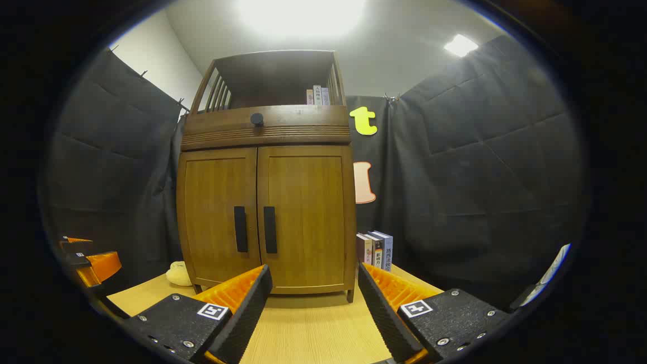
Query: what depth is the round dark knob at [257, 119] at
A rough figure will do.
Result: 50 cm from the camera.
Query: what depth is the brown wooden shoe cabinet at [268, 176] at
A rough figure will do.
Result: 51 cm from the camera.
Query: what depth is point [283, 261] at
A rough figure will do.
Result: 49 cm from the camera.
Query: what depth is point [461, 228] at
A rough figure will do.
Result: 66 cm from the camera.
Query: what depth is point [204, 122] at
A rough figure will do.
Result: 50 cm from the camera.
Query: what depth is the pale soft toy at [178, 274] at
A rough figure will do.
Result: 46 cm from the camera.
